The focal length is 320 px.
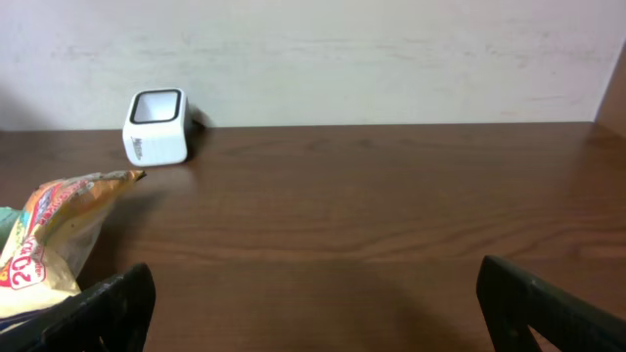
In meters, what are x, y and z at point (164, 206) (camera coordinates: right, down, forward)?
(-0.186, 0.041, 0.404)

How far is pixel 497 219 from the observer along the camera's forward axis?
1.215 ft

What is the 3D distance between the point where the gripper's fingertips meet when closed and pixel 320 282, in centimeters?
21.5

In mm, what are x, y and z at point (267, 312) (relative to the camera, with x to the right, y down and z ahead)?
(-37, 119, 272)

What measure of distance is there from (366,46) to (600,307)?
1.480 ft

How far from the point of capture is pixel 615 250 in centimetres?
32.5

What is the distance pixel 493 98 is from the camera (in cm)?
58.5

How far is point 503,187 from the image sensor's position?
0.425 meters

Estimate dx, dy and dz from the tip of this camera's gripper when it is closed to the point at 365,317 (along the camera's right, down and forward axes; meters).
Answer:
(0.047, 0.085, 0.171)

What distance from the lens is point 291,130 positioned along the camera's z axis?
0.597 m

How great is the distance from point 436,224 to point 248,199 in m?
0.232

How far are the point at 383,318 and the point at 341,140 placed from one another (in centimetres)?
34.6

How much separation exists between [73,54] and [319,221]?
520 millimetres

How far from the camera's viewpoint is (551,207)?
387mm

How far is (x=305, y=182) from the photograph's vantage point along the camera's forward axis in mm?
446

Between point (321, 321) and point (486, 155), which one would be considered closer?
point (321, 321)

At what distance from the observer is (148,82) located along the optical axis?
567 millimetres

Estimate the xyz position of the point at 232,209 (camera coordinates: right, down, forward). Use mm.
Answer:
(-97, 44, 397)

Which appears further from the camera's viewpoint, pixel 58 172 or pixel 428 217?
pixel 58 172

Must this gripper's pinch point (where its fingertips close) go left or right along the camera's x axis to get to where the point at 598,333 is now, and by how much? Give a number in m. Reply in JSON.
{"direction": "right", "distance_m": 0.052}

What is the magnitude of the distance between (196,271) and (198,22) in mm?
405

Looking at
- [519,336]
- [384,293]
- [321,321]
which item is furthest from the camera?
[384,293]

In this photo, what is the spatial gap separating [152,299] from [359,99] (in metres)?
0.541

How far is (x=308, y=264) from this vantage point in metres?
0.317

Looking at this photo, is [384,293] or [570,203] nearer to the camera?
[384,293]

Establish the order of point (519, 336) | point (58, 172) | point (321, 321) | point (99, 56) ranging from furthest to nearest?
point (99, 56) → point (58, 172) → point (321, 321) → point (519, 336)

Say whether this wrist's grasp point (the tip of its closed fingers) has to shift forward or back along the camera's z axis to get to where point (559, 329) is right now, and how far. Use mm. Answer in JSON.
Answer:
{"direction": "back", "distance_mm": 30}
